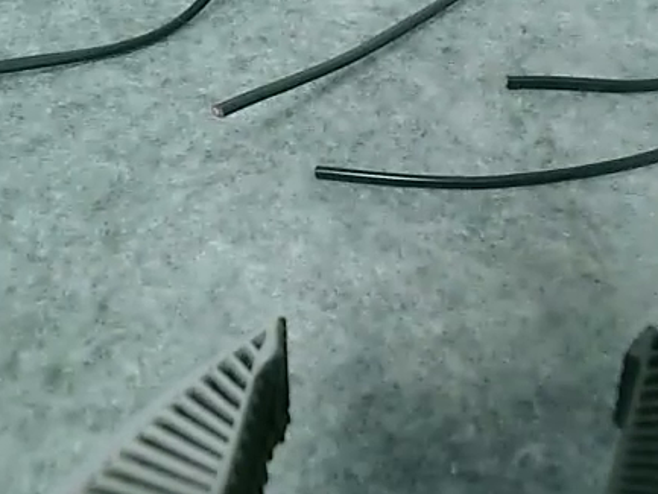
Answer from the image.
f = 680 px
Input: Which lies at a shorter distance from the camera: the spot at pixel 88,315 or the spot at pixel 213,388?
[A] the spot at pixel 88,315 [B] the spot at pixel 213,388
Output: [B]
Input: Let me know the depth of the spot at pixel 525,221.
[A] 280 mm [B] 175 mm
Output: [B]
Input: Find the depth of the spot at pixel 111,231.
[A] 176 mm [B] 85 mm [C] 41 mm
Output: [A]
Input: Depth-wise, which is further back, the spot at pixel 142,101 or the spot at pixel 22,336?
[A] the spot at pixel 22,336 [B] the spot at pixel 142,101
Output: [B]
